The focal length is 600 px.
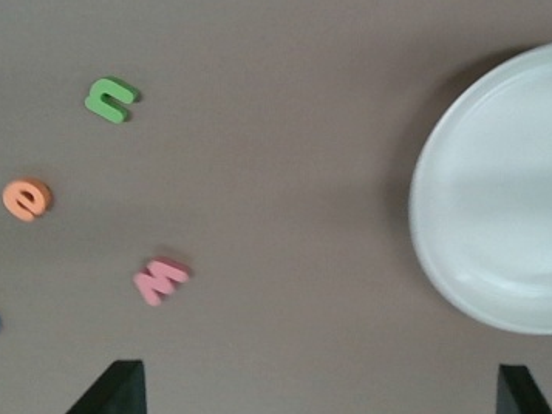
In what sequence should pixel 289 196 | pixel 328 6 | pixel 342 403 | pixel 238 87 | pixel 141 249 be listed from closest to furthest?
pixel 328 6 → pixel 238 87 → pixel 289 196 → pixel 141 249 → pixel 342 403

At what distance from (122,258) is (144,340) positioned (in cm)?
6.7

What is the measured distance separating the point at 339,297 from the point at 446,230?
91 mm

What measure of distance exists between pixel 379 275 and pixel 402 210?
0.169 ft

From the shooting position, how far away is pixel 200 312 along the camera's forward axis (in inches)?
17.30

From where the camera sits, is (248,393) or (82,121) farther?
(248,393)

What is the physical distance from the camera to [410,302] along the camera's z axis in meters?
0.420

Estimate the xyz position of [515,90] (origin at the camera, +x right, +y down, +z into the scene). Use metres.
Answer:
(0.145, -0.071, 0.343)

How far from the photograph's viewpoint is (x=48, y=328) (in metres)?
0.456

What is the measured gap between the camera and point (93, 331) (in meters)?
0.454

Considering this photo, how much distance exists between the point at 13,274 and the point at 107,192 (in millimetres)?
94

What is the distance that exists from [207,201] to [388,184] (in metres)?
0.119

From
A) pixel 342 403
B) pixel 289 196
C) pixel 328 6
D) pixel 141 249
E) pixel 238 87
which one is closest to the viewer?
pixel 328 6

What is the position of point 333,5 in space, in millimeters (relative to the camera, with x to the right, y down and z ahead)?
(33, -118, 341)

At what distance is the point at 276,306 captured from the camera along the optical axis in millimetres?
432

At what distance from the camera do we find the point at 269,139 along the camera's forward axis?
38.0cm

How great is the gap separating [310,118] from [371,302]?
141 millimetres

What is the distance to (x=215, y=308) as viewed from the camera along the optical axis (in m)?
0.437

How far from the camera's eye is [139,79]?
0.373m

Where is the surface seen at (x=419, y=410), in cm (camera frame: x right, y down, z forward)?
(11.1, 15.6, 45.9)

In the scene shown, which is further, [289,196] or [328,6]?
[289,196]

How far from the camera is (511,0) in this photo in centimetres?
32.8

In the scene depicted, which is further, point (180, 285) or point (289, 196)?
point (180, 285)
